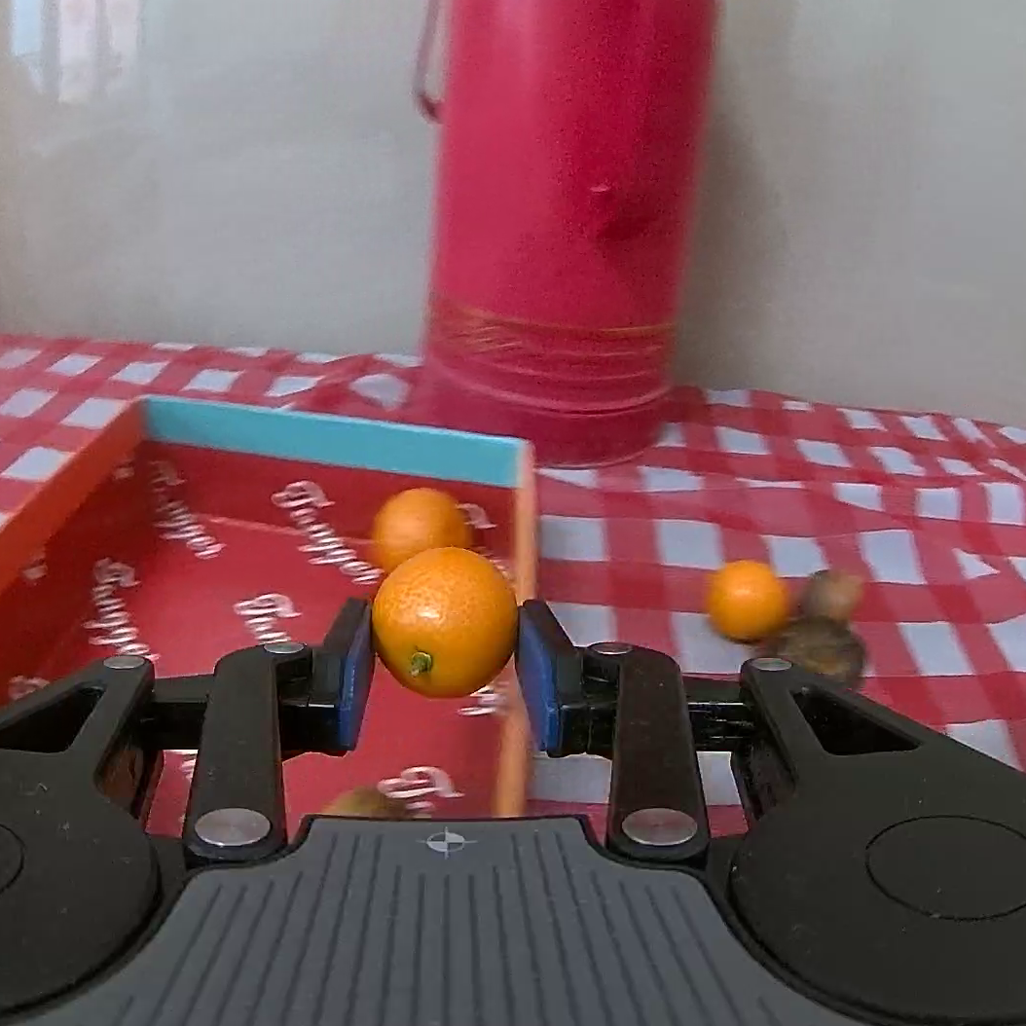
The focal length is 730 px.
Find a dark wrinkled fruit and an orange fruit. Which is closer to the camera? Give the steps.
Dark wrinkled fruit: pixel (823, 645), depth: about 23.2 cm
Orange fruit: pixel (444, 614), depth: about 13.4 cm
Compare the depths: 13.4 < 23.2
Closer to the camera: orange fruit
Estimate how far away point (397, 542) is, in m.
0.271
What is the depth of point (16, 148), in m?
0.487
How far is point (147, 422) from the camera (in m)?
0.300
